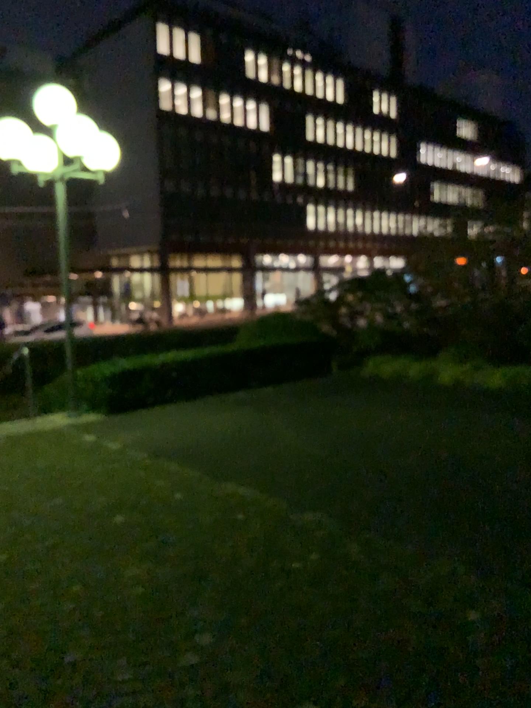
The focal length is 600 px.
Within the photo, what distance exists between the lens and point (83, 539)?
385 centimetres

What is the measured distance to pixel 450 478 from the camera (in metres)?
4.82

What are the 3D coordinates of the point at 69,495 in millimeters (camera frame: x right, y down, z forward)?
(-1539, 1173, 4734)

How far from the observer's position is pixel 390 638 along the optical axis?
8.73 feet

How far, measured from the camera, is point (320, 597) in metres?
3.05

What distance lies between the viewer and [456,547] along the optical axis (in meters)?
3.59

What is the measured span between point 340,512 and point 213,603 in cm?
144

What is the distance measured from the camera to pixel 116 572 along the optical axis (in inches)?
133

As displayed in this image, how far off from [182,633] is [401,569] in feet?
4.15

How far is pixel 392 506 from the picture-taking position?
428 centimetres

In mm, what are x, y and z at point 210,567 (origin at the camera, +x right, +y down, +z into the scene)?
(-309, 1258, 3422)

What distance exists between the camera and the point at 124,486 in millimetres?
4887

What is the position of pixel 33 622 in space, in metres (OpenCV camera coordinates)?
(-1.11, 1.33, 2.89)

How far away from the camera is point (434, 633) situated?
8.83 feet
